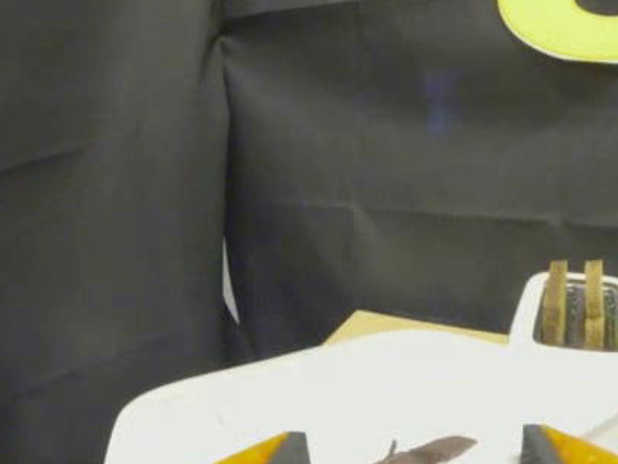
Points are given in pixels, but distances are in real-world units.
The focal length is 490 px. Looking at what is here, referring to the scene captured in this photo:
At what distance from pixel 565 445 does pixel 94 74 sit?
848 mm

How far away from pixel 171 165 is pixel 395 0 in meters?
0.526

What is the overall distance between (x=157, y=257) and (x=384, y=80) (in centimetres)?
55.2

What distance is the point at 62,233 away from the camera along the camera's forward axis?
739 mm

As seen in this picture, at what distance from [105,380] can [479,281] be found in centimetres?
71.2

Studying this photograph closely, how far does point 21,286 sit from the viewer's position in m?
0.685

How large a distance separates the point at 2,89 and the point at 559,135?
848mm

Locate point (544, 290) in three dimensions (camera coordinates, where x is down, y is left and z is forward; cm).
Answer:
(7.4, -25.1, 46.9)

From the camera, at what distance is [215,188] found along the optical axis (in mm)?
988

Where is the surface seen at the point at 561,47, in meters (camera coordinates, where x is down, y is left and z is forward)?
(-0.306, -0.350, 0.575)

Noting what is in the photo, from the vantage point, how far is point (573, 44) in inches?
22.21

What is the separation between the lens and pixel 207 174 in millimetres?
966

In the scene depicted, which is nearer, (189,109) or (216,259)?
(189,109)

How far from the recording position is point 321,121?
83.2 cm

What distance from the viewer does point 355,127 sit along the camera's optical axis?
79.6cm

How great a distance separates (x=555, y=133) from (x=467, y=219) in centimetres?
20.9

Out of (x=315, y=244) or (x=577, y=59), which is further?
(x=315, y=244)

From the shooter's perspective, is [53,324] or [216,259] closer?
[53,324]

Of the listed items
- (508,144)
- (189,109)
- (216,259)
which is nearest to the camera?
(508,144)

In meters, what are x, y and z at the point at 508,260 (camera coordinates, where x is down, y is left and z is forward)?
(0.053, -0.314, 0.716)

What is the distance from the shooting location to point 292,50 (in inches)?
32.81

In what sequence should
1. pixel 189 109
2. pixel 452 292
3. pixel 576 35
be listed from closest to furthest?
pixel 576 35
pixel 452 292
pixel 189 109

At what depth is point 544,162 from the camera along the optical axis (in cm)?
64.5
